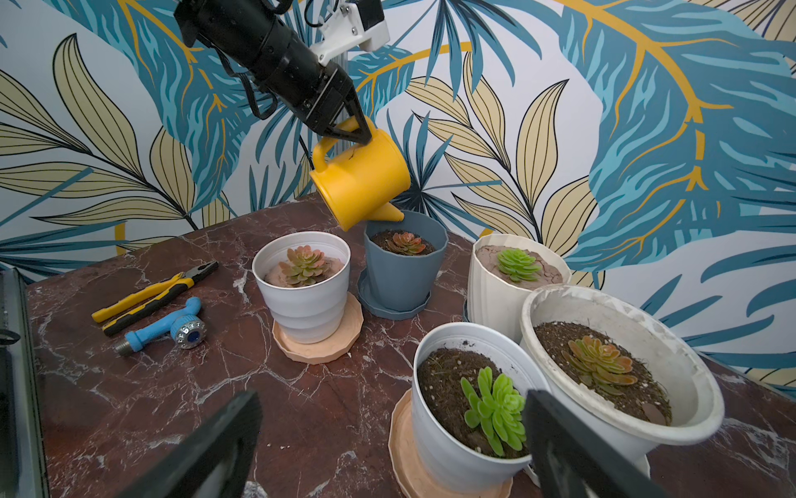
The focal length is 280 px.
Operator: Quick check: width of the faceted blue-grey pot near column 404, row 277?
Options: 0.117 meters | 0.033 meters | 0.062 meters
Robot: 0.117 meters
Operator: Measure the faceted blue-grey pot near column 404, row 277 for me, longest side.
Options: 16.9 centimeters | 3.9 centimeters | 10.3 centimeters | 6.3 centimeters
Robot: 16.9 centimeters
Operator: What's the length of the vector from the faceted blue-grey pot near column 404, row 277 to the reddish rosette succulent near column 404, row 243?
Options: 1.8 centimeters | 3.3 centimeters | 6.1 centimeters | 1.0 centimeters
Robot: 6.1 centimeters
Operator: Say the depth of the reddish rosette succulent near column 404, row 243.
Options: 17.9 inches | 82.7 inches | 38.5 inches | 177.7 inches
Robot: 17.9 inches
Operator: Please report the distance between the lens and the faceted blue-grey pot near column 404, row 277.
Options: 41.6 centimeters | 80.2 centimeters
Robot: 41.6 centimeters
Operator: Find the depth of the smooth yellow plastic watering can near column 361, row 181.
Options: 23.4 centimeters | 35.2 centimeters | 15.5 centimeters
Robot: 35.2 centimeters
